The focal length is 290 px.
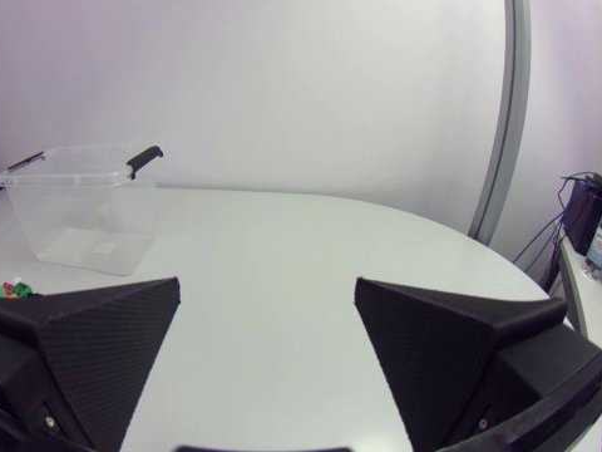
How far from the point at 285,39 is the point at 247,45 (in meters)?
0.10

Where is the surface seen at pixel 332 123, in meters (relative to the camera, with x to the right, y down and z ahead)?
(0.088, -0.266, 0.712)

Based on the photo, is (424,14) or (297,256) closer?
(297,256)

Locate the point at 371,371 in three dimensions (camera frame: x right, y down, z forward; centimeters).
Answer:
(8.8, 17.3, 30.3)

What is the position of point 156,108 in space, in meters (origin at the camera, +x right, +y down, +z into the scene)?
(-0.380, -0.311, 0.641)

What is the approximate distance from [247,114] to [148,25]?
0.38 m

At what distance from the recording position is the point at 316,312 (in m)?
0.39

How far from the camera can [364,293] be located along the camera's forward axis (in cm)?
9.8

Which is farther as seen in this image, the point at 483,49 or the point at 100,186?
the point at 483,49

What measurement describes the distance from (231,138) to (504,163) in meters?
0.69

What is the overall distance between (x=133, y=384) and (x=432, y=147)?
87.3 centimetres

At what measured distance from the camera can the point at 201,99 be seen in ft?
2.13

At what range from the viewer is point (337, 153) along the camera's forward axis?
0.75 metres

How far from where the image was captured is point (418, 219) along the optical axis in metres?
0.71

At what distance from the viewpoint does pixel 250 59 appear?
2.017 feet

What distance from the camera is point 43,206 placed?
1.003 ft

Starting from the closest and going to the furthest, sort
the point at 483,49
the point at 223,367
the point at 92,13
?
1. the point at 223,367
2. the point at 92,13
3. the point at 483,49

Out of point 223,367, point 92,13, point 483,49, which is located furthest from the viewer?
point 483,49

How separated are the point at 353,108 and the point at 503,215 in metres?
0.71

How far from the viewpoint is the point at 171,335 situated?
1.025ft

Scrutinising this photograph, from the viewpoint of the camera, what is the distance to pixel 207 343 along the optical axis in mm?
313

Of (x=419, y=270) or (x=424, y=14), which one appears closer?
(x=419, y=270)

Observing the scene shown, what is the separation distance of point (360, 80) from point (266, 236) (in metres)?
0.47
